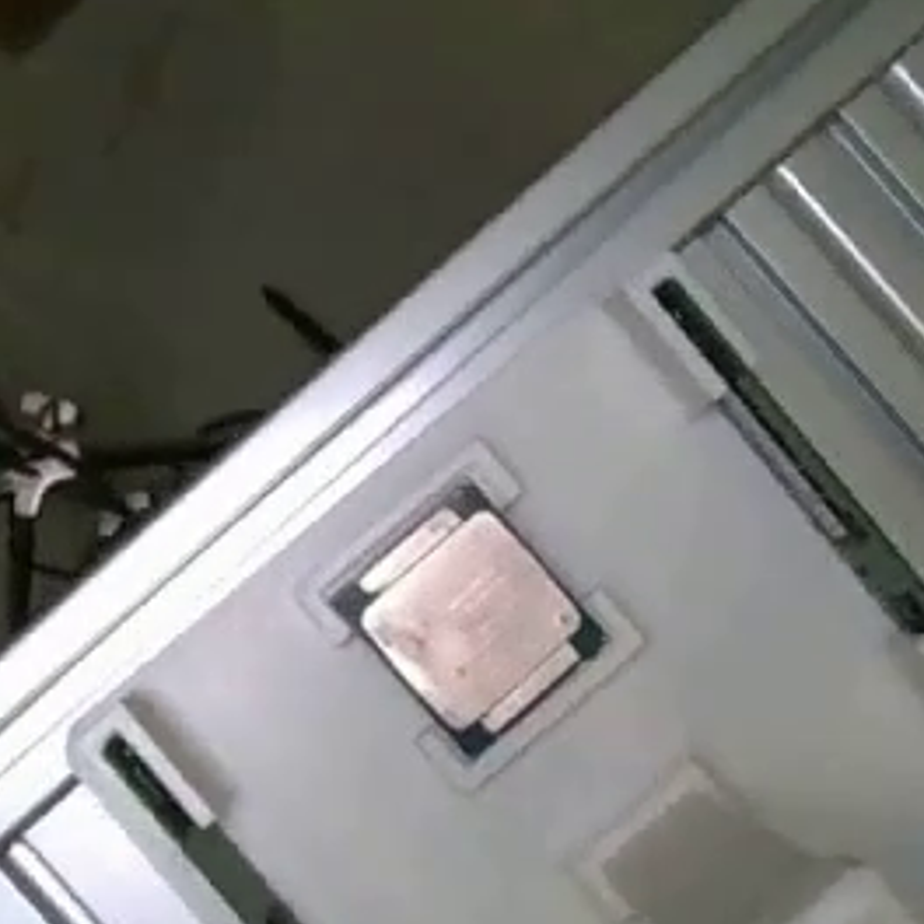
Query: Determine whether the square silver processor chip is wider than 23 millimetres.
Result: yes
